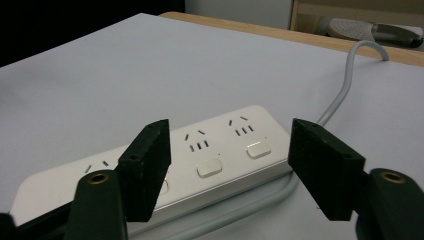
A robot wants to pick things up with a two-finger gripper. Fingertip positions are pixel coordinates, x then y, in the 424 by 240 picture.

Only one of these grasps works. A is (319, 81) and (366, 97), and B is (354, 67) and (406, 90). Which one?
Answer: A

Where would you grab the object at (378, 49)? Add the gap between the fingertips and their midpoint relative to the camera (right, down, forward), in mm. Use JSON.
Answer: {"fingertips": [[328, 76], [359, 86]], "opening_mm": 36, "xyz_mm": [157, -46, 259]}

